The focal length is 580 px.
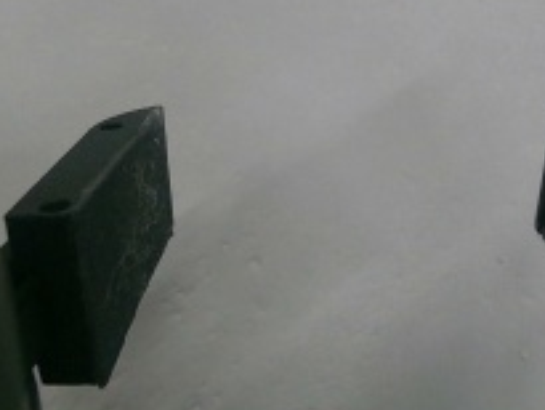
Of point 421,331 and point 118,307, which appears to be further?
point 421,331

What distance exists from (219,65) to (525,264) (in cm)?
8.6

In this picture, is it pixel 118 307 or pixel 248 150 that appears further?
pixel 248 150

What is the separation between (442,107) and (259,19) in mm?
51

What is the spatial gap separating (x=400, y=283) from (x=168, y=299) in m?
0.050

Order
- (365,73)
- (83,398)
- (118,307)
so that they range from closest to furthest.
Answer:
(118,307) → (83,398) → (365,73)

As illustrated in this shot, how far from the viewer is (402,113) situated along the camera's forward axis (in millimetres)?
139

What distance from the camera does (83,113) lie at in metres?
0.134

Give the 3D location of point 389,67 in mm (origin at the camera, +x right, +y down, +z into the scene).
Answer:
(30, -35, 142)

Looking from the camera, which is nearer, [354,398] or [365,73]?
[354,398]

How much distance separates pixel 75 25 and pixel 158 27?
0.063 feet

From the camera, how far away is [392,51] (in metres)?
0.143

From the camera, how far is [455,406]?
121 mm

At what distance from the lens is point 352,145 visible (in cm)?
13.5

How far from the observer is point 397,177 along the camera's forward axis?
0.134 m

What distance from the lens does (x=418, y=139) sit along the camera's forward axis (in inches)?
5.39

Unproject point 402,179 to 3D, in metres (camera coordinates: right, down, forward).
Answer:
(0.031, -0.006, 0.134)

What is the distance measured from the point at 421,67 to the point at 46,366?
108 mm

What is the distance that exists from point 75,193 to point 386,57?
92 mm

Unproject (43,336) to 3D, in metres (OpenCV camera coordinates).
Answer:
(-0.029, 0.017, 0.078)

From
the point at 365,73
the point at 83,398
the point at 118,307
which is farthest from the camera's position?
the point at 365,73

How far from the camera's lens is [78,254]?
7.4 centimetres

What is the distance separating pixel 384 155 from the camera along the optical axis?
0.135m
